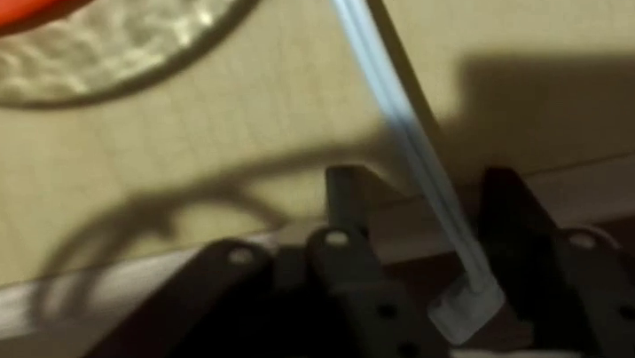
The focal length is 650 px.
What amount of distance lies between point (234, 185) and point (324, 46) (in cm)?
4.5

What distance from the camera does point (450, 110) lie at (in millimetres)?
170

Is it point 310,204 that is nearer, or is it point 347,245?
point 347,245

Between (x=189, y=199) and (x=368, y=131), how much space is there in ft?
0.173

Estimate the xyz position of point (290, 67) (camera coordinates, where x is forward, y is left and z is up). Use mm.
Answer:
(166, 7, 29)

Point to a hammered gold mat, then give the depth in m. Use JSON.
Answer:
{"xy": [170, 8], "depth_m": 0.158}

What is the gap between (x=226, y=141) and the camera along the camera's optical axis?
6.82 inches

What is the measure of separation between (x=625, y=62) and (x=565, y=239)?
6.4 cm

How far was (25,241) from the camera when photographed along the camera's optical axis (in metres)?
0.185

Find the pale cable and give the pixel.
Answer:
[361, 26]

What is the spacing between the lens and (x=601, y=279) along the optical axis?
0.112m

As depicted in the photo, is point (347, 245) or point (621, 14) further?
point (621, 14)

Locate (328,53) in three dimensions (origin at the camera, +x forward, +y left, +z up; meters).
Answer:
(0.164, -0.003, 0.032)

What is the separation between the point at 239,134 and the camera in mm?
172

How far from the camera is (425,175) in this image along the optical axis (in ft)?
0.534

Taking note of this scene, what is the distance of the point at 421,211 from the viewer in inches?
5.61

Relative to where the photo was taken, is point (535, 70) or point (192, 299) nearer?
point (192, 299)

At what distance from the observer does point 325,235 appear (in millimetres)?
126

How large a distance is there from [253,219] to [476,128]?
0.065 m
